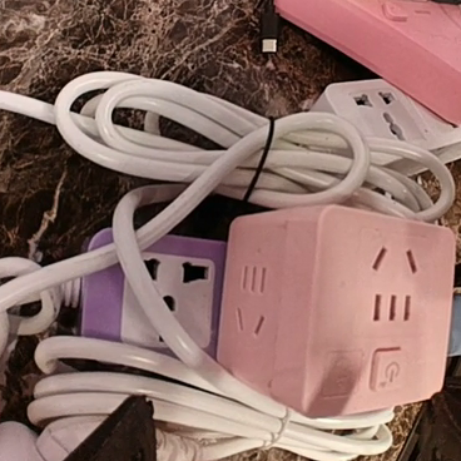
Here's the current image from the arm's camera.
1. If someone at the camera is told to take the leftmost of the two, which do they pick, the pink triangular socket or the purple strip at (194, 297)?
the purple strip
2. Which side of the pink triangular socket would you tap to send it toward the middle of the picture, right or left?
right
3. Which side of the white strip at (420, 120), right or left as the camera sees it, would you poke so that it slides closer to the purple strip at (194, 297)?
right
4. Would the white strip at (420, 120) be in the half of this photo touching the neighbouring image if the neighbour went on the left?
no
